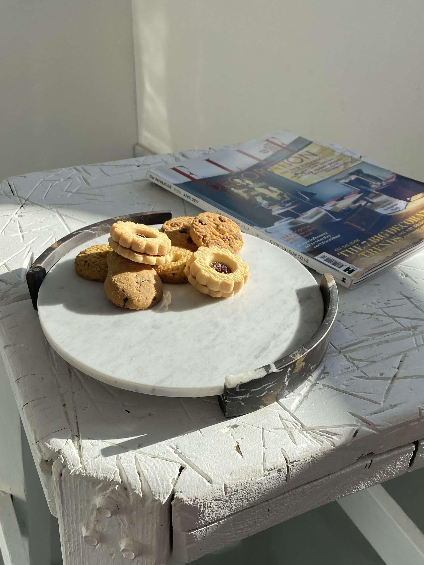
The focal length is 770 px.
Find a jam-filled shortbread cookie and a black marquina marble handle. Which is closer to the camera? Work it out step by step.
Jam-filled shortbread cookie: at (216, 272), depth ≈ 76.5 cm
Black marquina marble handle: at (282, 369), depth ≈ 67.3 cm
Comparison: 67.3 < 76.5
Answer: black marquina marble handle
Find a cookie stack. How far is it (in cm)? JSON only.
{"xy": [166, 259], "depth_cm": 79.0}
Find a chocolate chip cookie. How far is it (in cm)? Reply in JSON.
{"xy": [132, 283], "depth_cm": 74.4}
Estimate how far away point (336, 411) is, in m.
0.70
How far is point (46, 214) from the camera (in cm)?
100.9
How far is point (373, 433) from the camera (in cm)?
68.4
